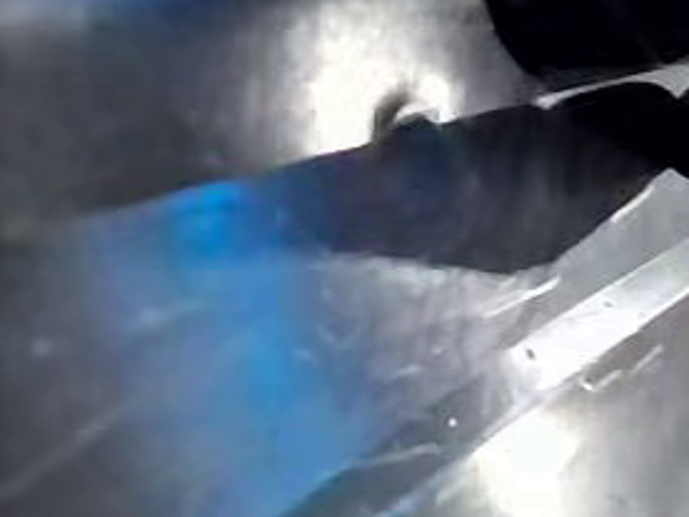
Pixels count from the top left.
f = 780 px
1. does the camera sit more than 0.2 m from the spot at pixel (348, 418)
no
